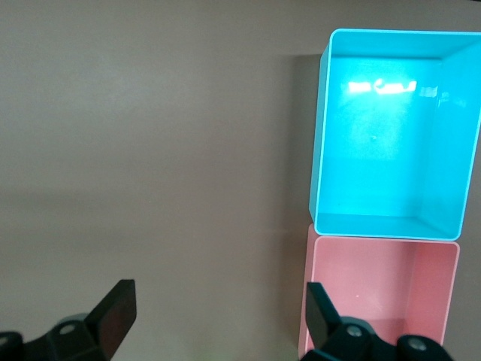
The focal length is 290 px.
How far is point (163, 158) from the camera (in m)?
0.562
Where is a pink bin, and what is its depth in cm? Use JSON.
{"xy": [393, 283], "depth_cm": 59.2}
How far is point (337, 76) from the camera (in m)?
0.527
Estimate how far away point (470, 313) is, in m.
0.594
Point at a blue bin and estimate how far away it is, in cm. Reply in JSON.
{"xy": [400, 95], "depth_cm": 52.9}
